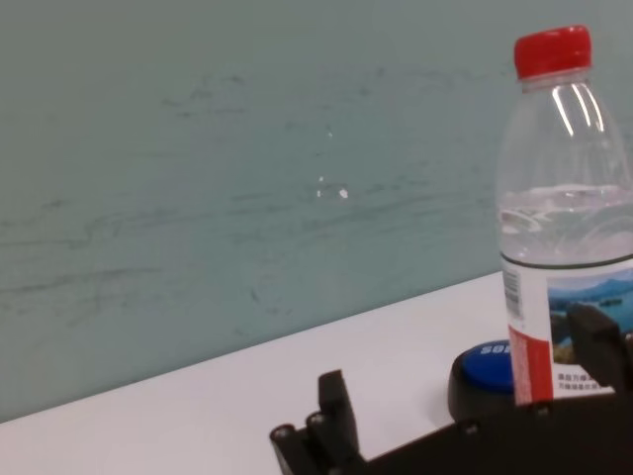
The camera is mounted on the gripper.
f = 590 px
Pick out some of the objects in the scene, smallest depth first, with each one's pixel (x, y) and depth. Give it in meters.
1. clear plastic water bottle: [565, 188]; 0.262 m
2. blue and black button: [481, 383]; 0.361 m

